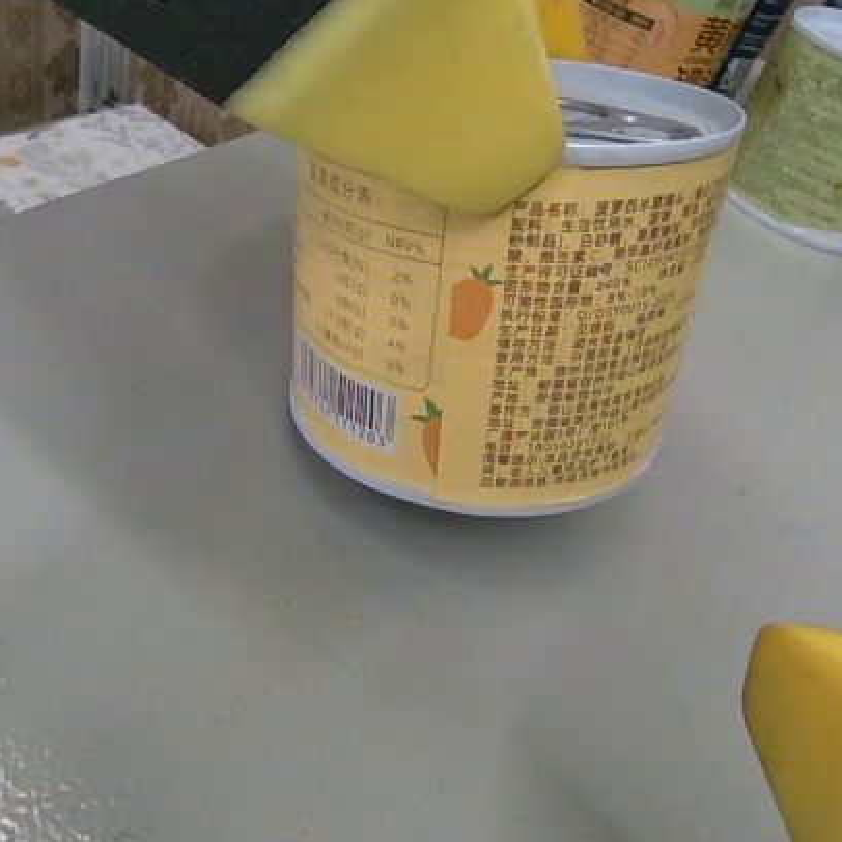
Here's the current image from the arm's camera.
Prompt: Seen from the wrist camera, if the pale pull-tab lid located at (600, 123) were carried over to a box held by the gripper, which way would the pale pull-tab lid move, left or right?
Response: left

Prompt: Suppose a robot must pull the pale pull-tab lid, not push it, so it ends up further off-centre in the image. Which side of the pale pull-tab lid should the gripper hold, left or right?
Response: right

